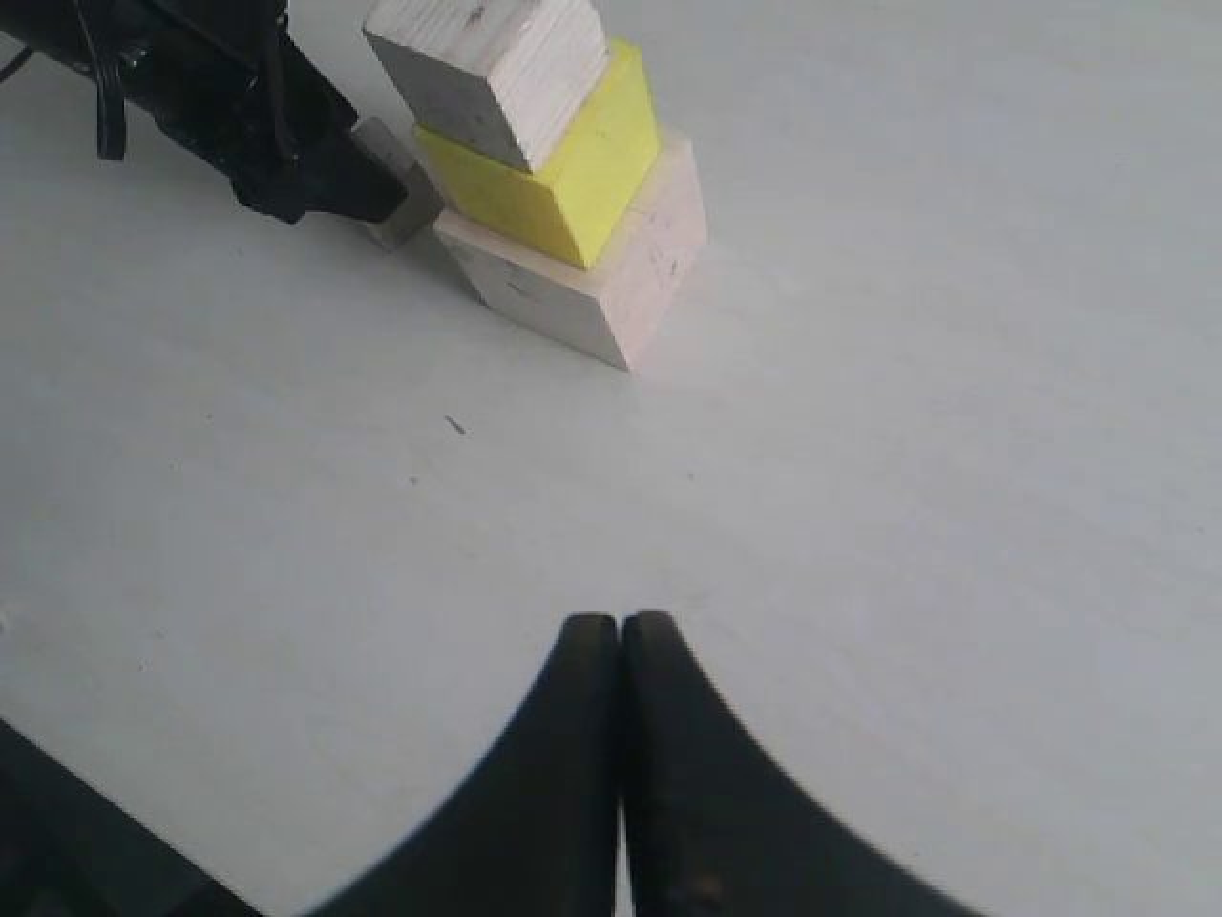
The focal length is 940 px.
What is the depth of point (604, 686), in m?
0.096
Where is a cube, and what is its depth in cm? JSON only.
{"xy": [493, 75], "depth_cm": 27.2}
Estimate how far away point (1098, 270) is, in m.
0.406
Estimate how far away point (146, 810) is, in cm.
41.4
